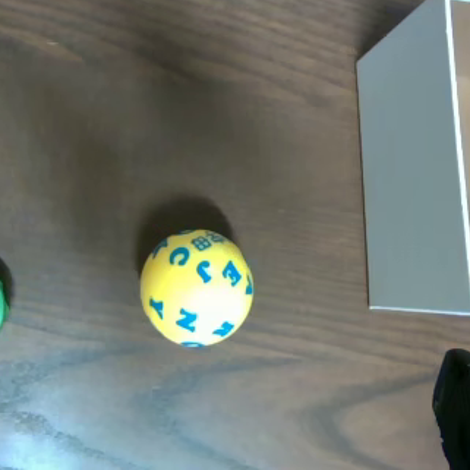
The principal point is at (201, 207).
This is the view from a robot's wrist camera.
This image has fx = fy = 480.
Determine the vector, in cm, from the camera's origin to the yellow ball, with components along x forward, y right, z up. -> (25.0, -0.3, -4.1)
